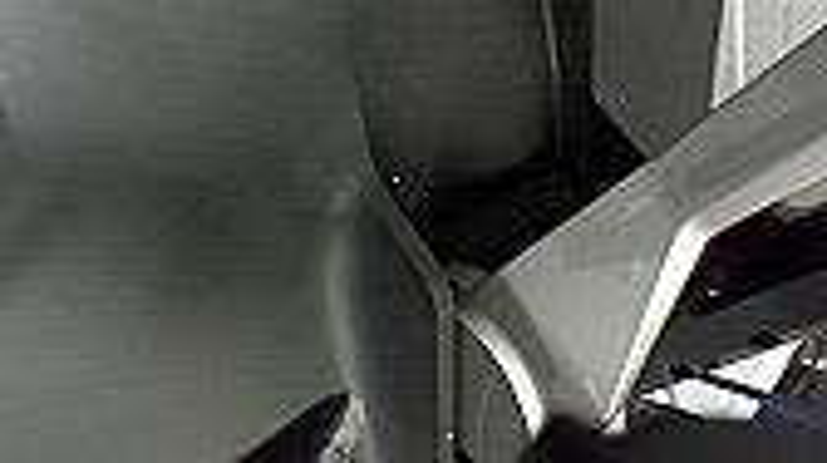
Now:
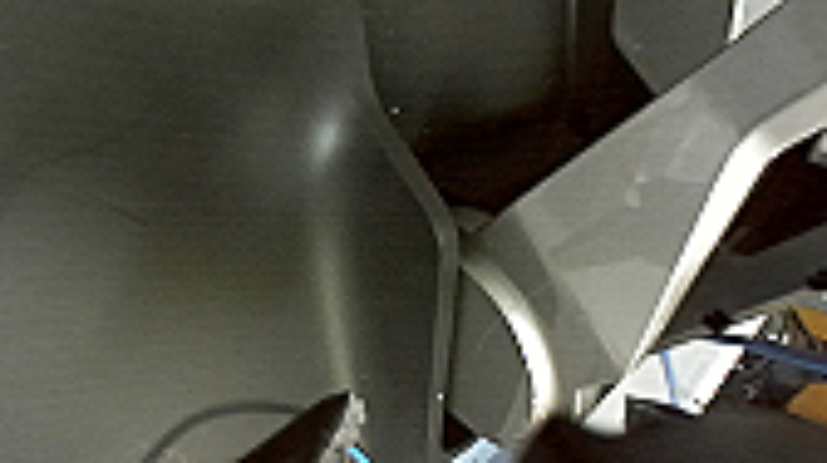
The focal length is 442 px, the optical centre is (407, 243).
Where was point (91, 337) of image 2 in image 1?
[144, 394]
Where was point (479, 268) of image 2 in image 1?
[475, 321]
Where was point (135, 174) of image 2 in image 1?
[181, 259]
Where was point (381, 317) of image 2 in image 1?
[390, 366]
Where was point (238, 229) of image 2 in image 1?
[264, 295]
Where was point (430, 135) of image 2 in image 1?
[429, 199]
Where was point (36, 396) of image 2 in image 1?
[101, 446]
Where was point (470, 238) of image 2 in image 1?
[466, 296]
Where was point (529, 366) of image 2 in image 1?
[523, 411]
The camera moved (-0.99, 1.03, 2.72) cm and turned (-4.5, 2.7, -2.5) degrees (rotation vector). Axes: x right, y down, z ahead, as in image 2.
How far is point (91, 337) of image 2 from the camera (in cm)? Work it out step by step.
Match in image 1: (144, 394)
Lens distortion: small
With the camera's turn undone = (144, 394) rotated by (4.5, -2.7, 2.5) degrees = (116, 348)
Parallax in x = 116 - 91 = 25 px
Pixels from centre = 116 - 407 = -291 px
Depth = (focal length · move right - pixels from centre · move ahead) / parallax = (442 · (-0.99) - (-291) · 2.72) / 25 = (-437.58 - (-791.52)) / 25 = 353.94 / 25 = 14.2 cm
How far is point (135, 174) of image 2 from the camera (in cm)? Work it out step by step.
Match in image 1: (181, 259)
Lens distortion: small
With the camera's turn undone = (181, 259) rotated by (4.5, -2.7, 2.5) degrees = (154, 214)
Parallax in y = 214 - 174 = 40 px
Pixels from centre = 214 - 243 = -29 px
Depth = (focal length · move down - pixels from centre · move ahead) / parallax = (442 · 1.03 - (-29) · 2.72) / 40 = (455.26 - (-78.88)) / 40 = 534.14 / 40 = 13.4 cm
